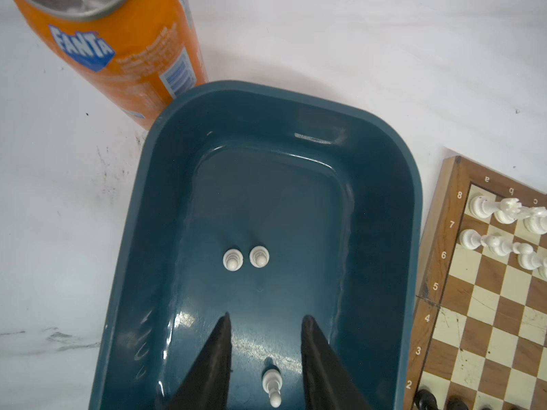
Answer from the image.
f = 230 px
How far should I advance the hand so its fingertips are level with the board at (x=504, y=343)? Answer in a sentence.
Looking down the gripper's axis, the fingertips are behind the board at (x=504, y=343) by 5.9 cm.
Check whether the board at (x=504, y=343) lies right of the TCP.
Yep.
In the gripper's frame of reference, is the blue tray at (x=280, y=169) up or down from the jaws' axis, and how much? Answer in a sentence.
The up/down move of the end effector in its own frame that lines it up with the blue tray at (x=280, y=169) is 2.1 cm up.
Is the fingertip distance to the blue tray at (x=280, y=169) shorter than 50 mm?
Nope.
